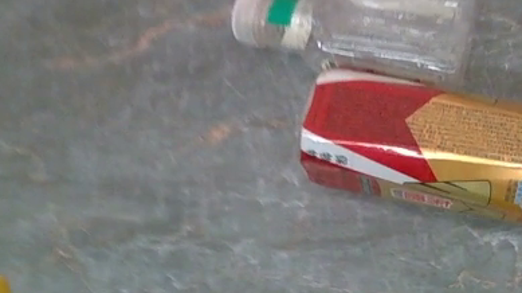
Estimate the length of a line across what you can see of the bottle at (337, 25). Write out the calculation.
Actual size ≈ 16.2 cm
Opposite edges: (232, 12), (470, 43)
Size in the image = √((470 − 232)² + (43 − 12)²) = 240 px
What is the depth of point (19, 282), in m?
0.40
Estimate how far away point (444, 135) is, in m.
0.28
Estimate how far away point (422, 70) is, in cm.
31.5
